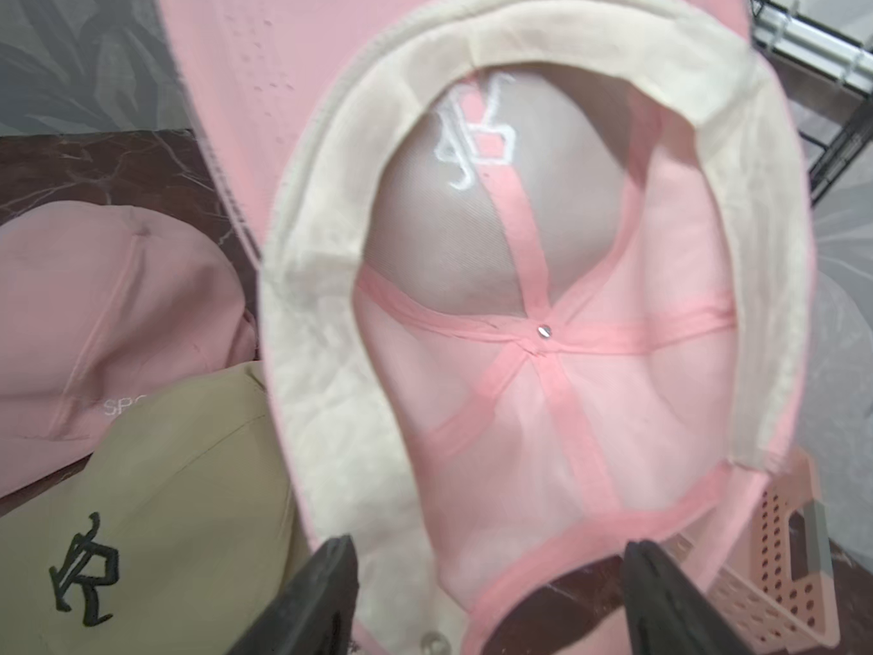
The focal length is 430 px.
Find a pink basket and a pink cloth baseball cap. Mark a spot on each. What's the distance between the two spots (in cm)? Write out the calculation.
Pink basket: at (785, 583), depth: about 38.9 cm
Pink cloth baseball cap: at (502, 147), depth: about 17.1 cm
Difference across the image: about 39.1 cm
Depth difference = 38.9 - 17.1 = 21.8 cm
Total distance = sqrt(difference across the image^2 + depth difference^2) = sqrt(39.1^2 + 21.8^2) = 44.8 cm
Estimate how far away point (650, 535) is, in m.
0.152
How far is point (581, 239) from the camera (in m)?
0.191
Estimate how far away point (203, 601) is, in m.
0.228
